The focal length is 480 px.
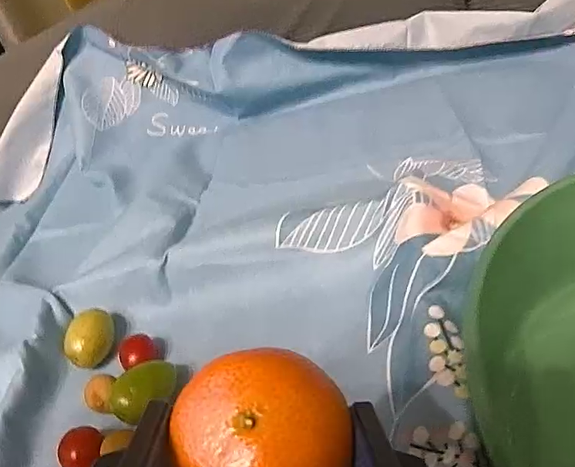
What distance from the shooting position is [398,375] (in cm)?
22.6

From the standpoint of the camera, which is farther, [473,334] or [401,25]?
[401,25]

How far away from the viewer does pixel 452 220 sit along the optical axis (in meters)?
0.284

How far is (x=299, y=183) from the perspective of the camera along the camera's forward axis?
0.396m

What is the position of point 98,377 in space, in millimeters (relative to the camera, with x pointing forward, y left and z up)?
(268, 118, -88)

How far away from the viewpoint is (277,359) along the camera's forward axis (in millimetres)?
106

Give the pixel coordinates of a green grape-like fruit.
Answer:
(143, 388)

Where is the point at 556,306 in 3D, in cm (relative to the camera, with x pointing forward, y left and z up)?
(21.4, -13.9, -3.3)

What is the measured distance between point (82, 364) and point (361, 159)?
27.7 cm

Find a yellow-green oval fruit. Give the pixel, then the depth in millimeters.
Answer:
(89, 337), 297 millimeters

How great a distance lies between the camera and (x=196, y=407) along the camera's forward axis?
0.097 meters

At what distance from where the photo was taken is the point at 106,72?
21.64 inches

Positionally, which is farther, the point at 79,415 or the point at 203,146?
the point at 203,146

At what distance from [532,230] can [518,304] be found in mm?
36

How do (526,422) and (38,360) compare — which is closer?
(526,422)

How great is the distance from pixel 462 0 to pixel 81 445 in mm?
593

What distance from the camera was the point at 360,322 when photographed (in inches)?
10.62

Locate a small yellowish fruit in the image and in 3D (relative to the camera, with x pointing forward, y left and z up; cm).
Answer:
(99, 393), at (26.1, 11.5, -9.6)

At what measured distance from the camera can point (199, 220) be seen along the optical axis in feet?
1.267

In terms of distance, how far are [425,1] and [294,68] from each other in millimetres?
180
